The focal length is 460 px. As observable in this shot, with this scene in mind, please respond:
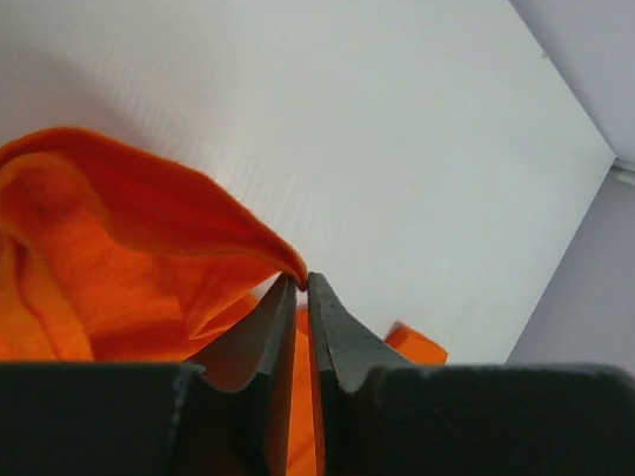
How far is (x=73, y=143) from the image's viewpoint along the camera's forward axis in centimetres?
15.5

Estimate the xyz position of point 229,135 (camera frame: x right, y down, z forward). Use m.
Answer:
(-0.040, -0.047, 0.209)

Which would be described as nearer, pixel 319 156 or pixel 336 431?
pixel 336 431

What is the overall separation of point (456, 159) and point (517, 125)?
0.310 ft

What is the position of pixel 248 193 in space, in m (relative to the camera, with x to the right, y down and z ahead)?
(-0.035, -0.023, 0.231)

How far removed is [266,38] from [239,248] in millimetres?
101

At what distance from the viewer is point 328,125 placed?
250mm

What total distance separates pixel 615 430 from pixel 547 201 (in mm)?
587

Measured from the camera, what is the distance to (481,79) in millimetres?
336

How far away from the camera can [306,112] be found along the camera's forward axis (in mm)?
235

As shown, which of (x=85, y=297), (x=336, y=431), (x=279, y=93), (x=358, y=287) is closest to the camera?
(x=336, y=431)

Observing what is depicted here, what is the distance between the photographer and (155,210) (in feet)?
0.543

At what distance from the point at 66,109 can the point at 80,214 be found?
1.48 inches

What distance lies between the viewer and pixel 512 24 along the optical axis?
333mm

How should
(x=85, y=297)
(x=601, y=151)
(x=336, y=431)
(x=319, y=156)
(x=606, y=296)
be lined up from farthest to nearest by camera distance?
(x=606, y=296), (x=601, y=151), (x=319, y=156), (x=85, y=297), (x=336, y=431)

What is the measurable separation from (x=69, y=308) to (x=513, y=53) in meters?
0.347

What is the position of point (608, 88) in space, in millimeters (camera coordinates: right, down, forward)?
(271, -139, 430)

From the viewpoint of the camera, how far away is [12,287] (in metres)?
0.154

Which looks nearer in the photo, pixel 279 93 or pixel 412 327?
pixel 279 93

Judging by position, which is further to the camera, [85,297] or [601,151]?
[601,151]

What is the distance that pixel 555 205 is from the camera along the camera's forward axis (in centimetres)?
58.2

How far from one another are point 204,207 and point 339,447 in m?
0.124

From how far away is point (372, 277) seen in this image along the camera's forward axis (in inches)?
13.72
